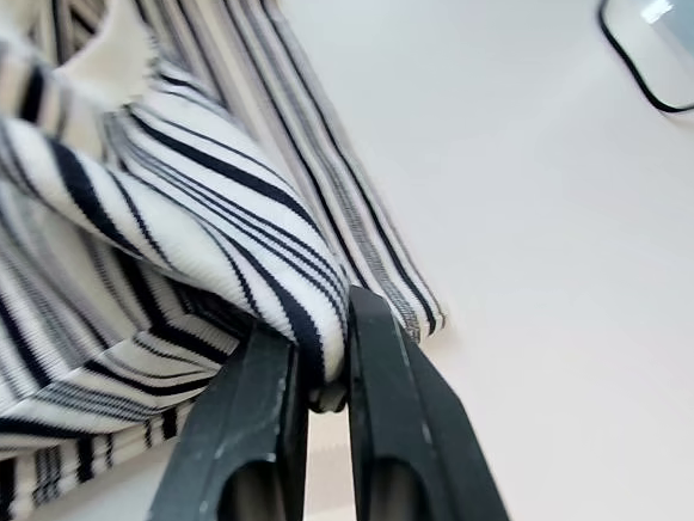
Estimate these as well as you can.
- Range to point 215,337? (in cm)
= 9.8
- camera distance: point 299,145 less than point 166,428?
= no
- How much distance separates the camera from point 326,287? (in cm)
= 7.3
- Who is nearer to the camera, point 275,85 or point 229,299?
= point 229,299
- Is point 350,208 less than 28 centimeters away from where the picture was taken?
= yes
